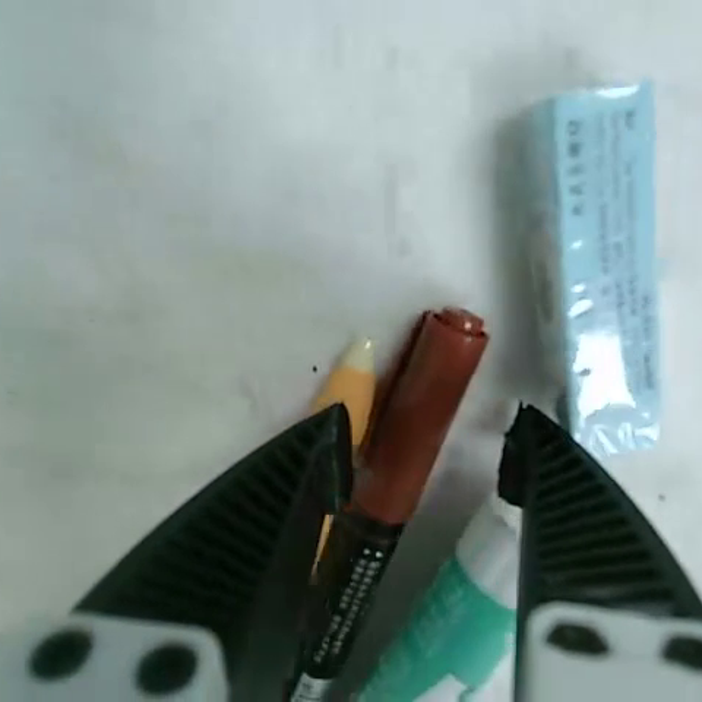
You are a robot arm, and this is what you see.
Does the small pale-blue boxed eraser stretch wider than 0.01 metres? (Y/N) Y
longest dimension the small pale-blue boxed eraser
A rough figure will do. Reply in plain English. My estimate is 0.07 metres.
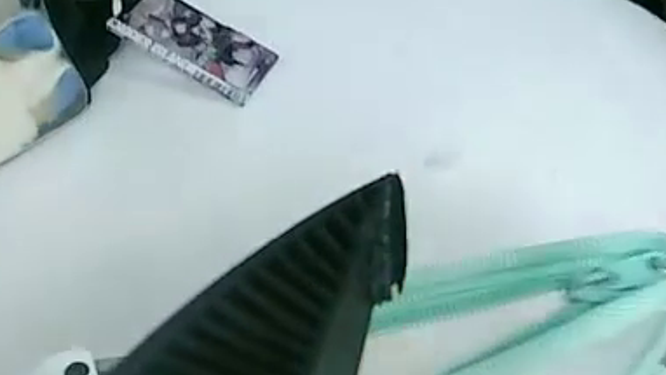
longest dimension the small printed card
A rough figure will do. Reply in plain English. My estimate is 0.09 metres.
